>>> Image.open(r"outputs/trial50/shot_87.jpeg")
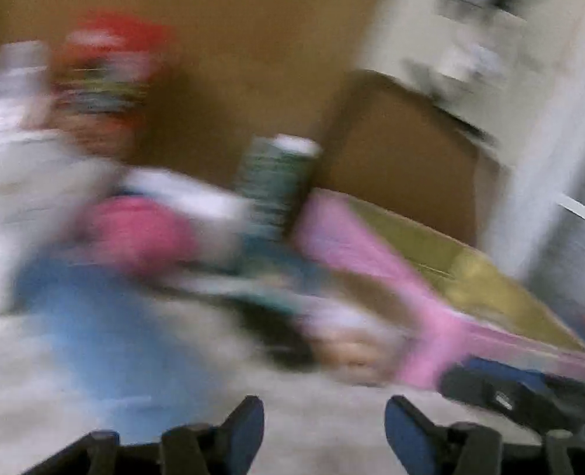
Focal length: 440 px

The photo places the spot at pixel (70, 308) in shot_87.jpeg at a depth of 19.4 centimetres.
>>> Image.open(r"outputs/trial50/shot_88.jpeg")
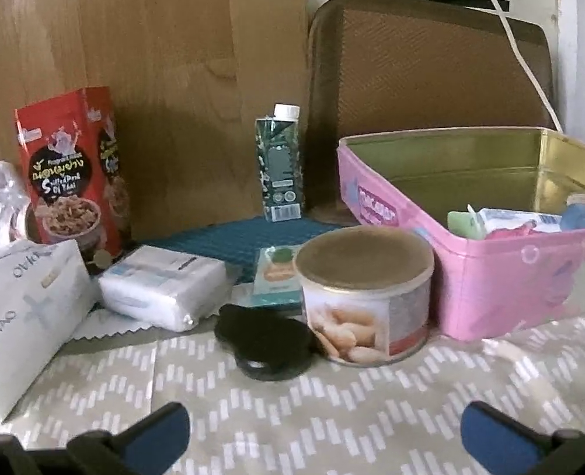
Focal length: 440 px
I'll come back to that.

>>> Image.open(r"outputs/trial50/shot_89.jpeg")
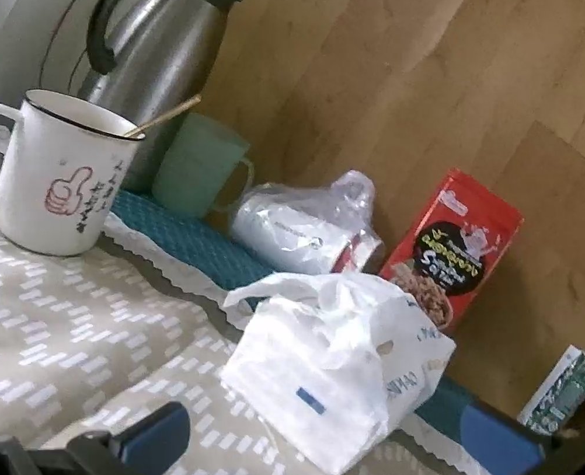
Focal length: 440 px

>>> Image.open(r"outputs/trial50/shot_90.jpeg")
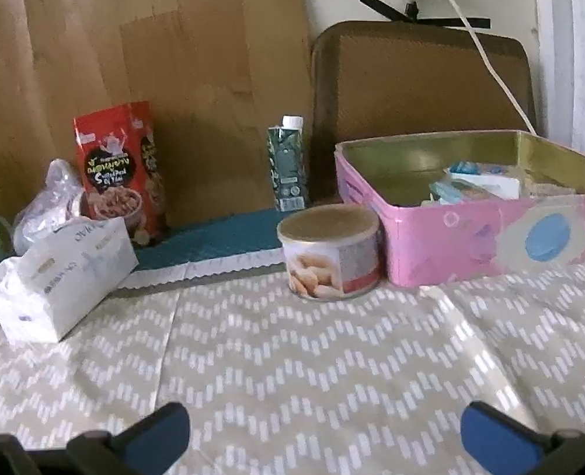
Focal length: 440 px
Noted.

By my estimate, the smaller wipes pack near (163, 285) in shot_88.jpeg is 29.1 centimetres from the camera.
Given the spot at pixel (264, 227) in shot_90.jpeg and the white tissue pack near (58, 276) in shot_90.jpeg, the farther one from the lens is the spot at pixel (264, 227) in shot_90.jpeg.
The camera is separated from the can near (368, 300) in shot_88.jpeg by 22.1 centimetres.
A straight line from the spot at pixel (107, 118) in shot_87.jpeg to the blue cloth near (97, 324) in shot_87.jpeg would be 24.8 centimetres long.
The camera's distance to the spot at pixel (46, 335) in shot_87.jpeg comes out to 20.2 centimetres.
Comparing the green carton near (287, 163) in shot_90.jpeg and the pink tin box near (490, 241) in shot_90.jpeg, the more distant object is the green carton.
